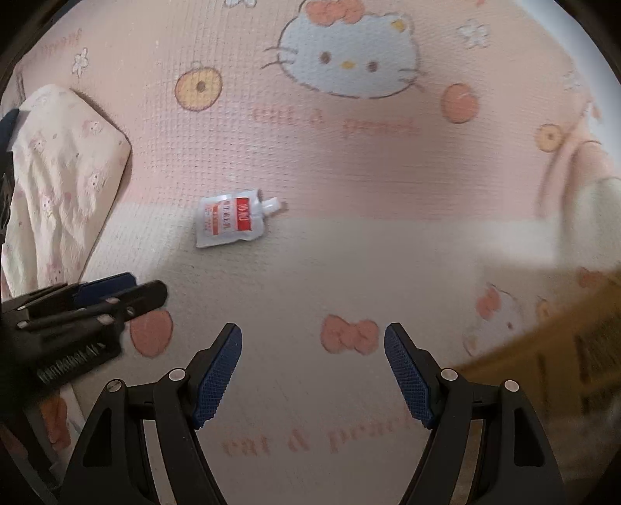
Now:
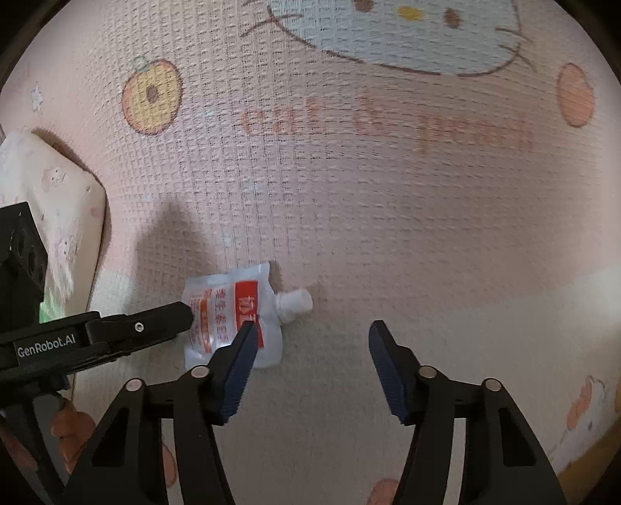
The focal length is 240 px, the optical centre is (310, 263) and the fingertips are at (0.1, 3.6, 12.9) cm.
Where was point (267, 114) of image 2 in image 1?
[267, 111]
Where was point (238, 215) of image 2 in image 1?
[241, 163]
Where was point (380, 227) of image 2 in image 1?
[318, 175]
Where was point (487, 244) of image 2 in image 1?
[382, 190]
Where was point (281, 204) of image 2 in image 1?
[267, 159]
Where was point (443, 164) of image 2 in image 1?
[355, 145]
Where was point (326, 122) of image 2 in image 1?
[296, 119]
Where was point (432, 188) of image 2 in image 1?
[348, 157]
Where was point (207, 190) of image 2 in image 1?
[224, 148]
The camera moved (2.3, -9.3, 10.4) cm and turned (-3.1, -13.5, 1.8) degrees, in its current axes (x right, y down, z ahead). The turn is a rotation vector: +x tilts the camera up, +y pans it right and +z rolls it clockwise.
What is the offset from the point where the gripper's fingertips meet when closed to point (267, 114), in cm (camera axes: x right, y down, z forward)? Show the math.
In image 1: (267, 111)
Lens distortion: too large to triangulate
Estimated depth ≈ 11.5 cm
Right of the camera ≈ -2.4 cm
Down from the camera ≈ -8.4 cm
From the fingertips = (right, down, depth) - fingertips = (-2.4, -8.4, 11.5) - (0.1, 3.6, 12.9) = (-2.5, -12.0, -1.4) cm
Between the fingers? no
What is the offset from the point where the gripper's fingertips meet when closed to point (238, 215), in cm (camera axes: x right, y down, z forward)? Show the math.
In image 1: (241, 163)
Lens distortion: too large to triangulate
Estimated depth ≈ 14.7 cm
Right of the camera ≈ -4.6 cm
Down from the camera ≈ -3.1 cm
From the fingertips = (right, down, depth) - fingertips = (-4.6, -3.1, 14.7) - (0.1, 3.6, 12.9) = (-4.7, -6.7, 1.8) cm
Between the fingers? no
